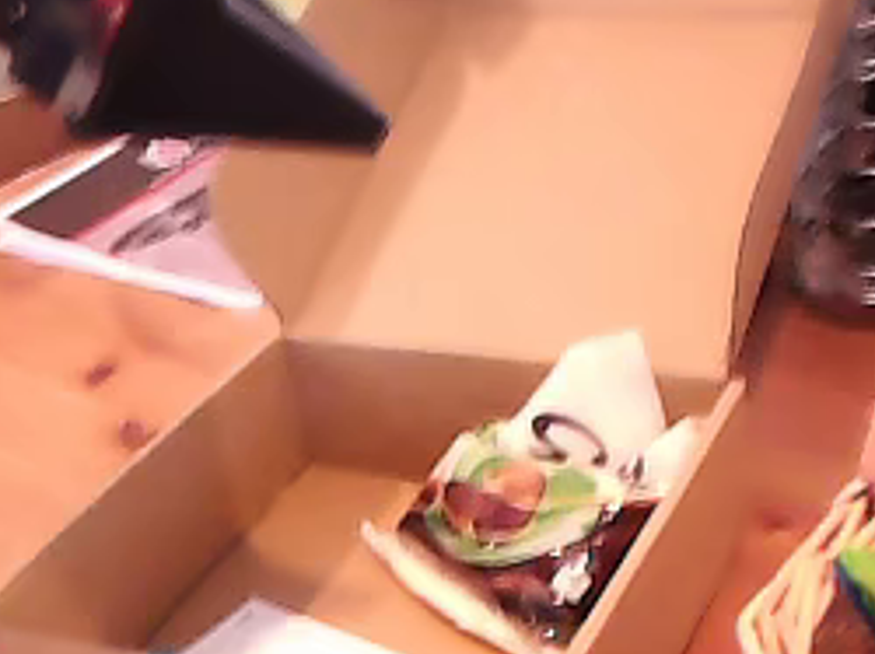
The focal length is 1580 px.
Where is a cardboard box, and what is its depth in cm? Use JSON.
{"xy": [596, 64], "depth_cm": 68.8}
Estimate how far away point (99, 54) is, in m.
0.374
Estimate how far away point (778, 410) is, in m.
0.675
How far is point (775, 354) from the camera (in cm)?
71.2
